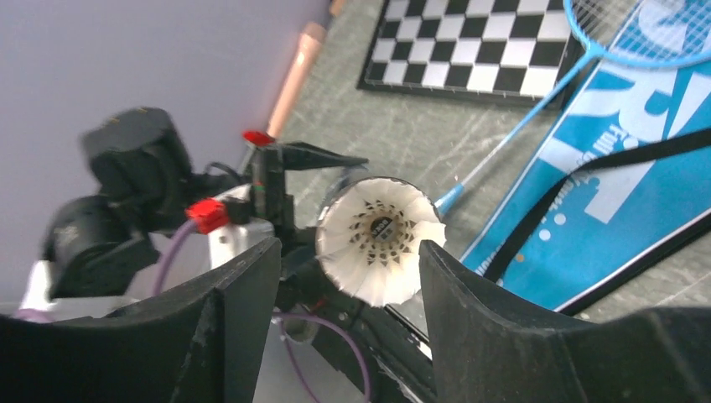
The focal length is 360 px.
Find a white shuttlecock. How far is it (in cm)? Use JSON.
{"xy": [378, 218], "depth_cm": 20.8}
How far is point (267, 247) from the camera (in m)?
0.131
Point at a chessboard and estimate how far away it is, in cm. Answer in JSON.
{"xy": [490, 50], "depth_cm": 48.2}
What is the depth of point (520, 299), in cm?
8.4
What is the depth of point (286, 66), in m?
0.729
